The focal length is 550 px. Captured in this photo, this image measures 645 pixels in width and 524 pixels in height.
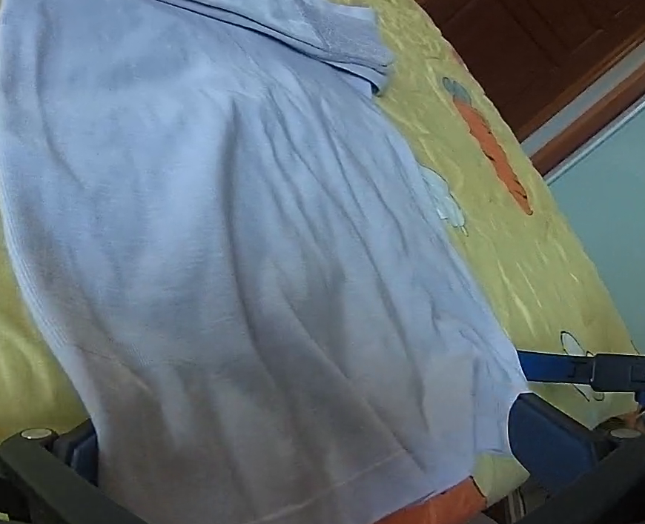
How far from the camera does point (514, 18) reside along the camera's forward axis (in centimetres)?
222.2

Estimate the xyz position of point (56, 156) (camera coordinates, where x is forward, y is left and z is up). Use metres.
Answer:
(0.172, 0.091, 0.036)

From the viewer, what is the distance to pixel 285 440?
17.1 centimetres

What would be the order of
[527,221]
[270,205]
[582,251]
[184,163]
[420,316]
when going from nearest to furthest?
[184,163] < [270,205] < [420,316] < [527,221] < [582,251]

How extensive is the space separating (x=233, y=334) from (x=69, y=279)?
0.185ft

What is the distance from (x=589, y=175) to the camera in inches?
54.37

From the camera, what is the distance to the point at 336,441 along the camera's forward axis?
0.186 meters

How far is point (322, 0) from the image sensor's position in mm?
500

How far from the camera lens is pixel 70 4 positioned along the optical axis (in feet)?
0.712

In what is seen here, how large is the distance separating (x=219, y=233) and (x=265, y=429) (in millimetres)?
74

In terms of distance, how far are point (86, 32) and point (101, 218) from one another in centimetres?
10.6

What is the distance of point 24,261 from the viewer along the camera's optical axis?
14.3 centimetres

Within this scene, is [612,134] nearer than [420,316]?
No

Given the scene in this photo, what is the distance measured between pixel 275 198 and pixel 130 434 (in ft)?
0.449

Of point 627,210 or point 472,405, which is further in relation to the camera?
point 627,210

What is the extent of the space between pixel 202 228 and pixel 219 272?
0.060ft

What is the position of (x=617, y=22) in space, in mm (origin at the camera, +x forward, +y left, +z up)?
(2185, -1387, 1138)

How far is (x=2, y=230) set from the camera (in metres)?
0.145

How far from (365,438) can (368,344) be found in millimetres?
49

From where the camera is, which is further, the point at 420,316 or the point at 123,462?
the point at 420,316

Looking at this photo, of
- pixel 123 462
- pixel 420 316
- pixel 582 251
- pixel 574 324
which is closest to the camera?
pixel 123 462

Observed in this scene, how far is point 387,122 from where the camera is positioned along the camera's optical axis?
0.408m

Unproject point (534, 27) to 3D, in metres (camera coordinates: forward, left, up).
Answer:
(2.245, -0.961, 1.075)
